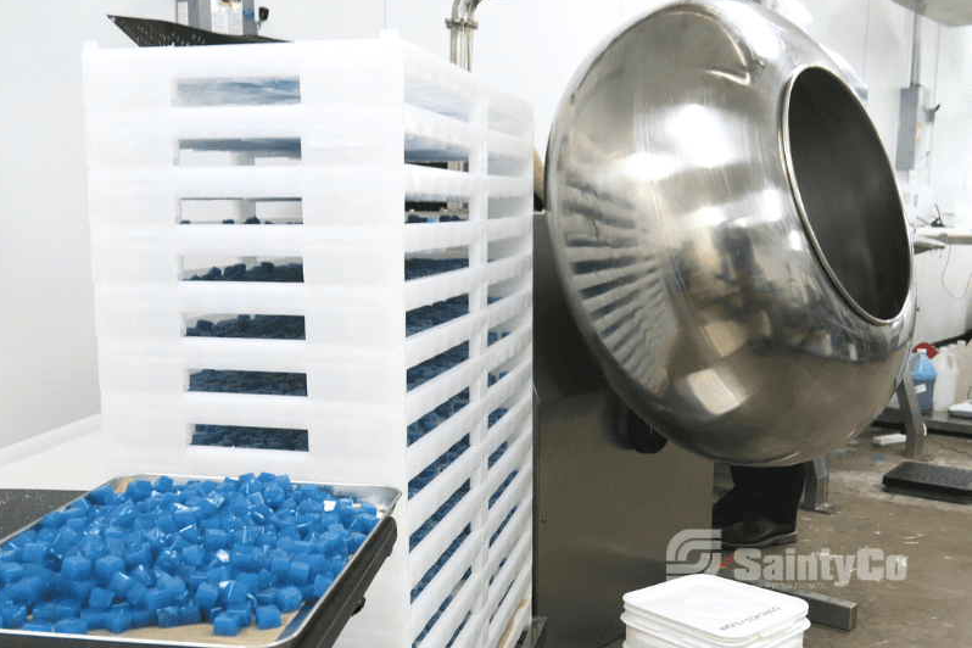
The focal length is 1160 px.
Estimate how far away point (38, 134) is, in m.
2.576
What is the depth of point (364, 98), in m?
1.694
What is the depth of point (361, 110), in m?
1.694
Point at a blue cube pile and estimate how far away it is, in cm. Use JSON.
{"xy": [167, 560], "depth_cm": 141.0}
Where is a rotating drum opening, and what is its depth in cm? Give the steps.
Position in the image: (845, 194)
Endpoints: (806, 67), (887, 320)
Apparent size = √((887 - 806)² + (320 - 67)²) = 266 px
Actual size ≈ 59.7 cm
Depth = focal length · actual size / apparent size = 1160 · 59.7 / 266 = 260.3 cm
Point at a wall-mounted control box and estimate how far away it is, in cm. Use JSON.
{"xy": [216, 6], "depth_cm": 289.6}
